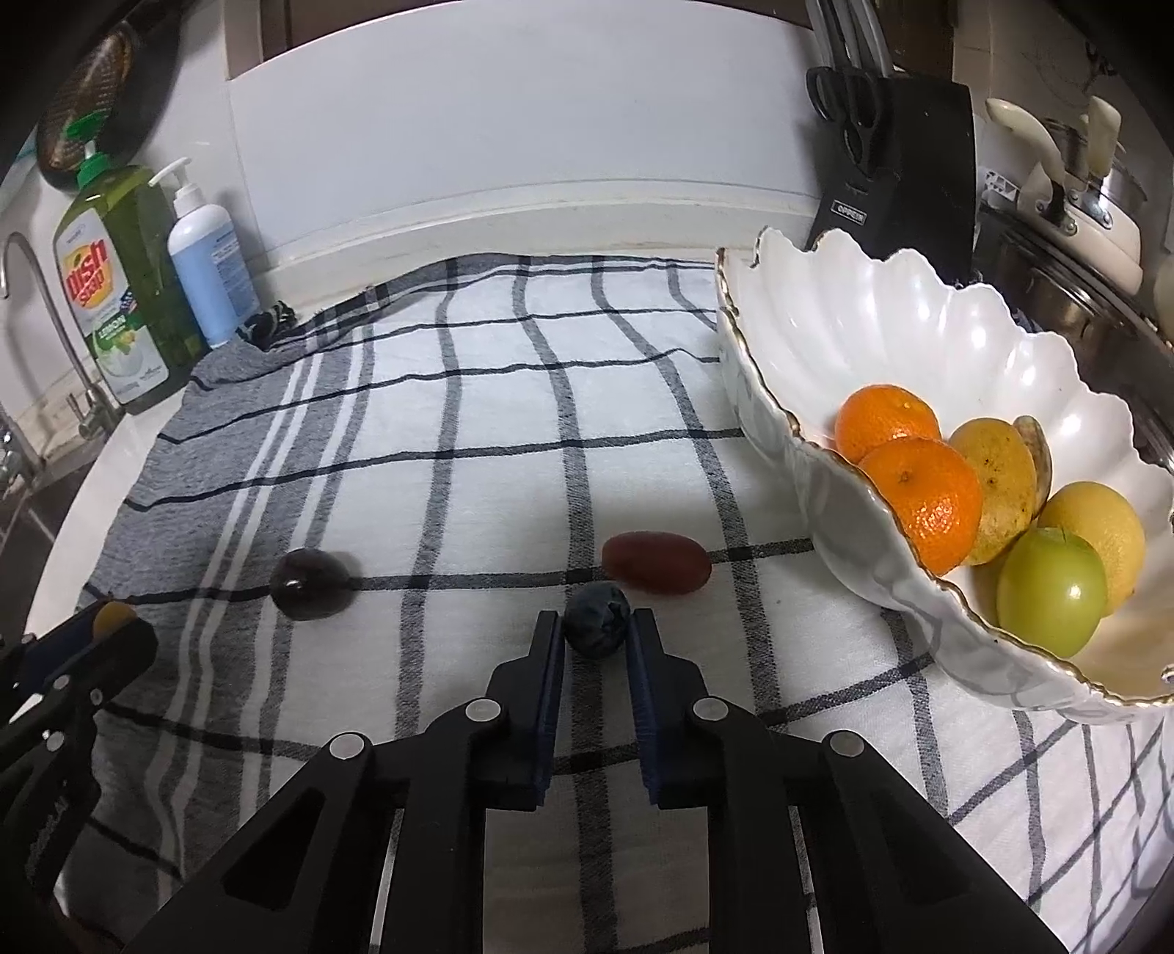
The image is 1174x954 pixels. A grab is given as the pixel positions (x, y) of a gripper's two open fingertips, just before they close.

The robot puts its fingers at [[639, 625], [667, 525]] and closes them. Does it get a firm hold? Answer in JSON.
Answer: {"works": true}

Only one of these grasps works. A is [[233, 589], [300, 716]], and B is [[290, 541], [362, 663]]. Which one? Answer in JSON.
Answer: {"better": "B", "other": "misses"}

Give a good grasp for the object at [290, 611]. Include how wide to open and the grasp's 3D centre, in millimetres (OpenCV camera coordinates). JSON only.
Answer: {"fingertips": [[256, 669], [382, 522]], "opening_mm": 74, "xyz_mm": [-97, 31, 136]}

